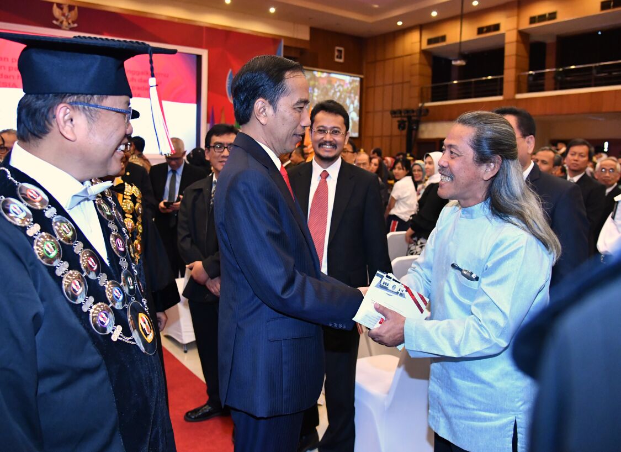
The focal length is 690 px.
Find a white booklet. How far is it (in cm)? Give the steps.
Pixel: (390, 300)
Endpoints: (360, 305), (426, 298)
Span in pixels = √((426 − 360)² + (305 − 298)²) = 66 px
Physical span ≈ 19.8 cm
Distance = focal length × physical span / span in pixels = 690 × 19.8 / 66 = 207.0 cm
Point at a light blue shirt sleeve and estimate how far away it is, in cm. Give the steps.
Pixel: (479, 299)
Endpoints: (411, 355), (530, 236)
Span in pixels = √((530 − 411)² + (355 − 236)²) = 168 px
Physical span ≈ 45.8 cm
Distance = focal length × physical span / span in pixels = 690 × 45.8 / 168 = 188.1 cm
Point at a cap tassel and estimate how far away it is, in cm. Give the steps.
Pixel: (159, 116)
Endpoints: (149, 51), (166, 154)
Span in pixels = √((166 − 149)² + (154 − 51)²) = 104 px
Physical span ≈ 28.8 cm
Distance = focal length × physical span / span in pixels = 690 × 28.8 / 104 = 191.1 cm
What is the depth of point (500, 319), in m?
1.824
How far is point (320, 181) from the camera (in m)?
2.954
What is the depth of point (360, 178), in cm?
290.5
